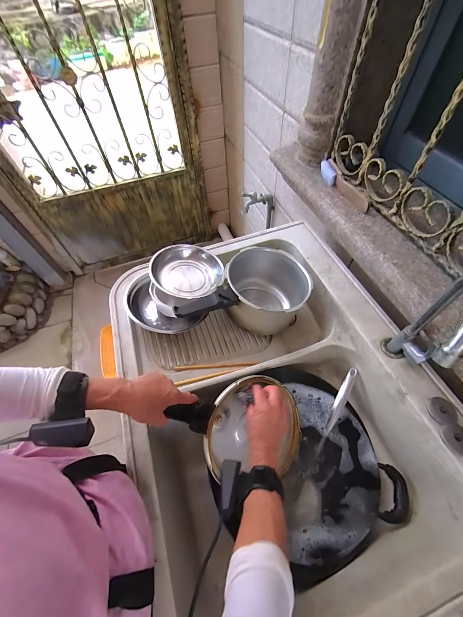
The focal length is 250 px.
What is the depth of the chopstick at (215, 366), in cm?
60.0
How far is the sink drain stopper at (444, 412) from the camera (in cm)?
45.1
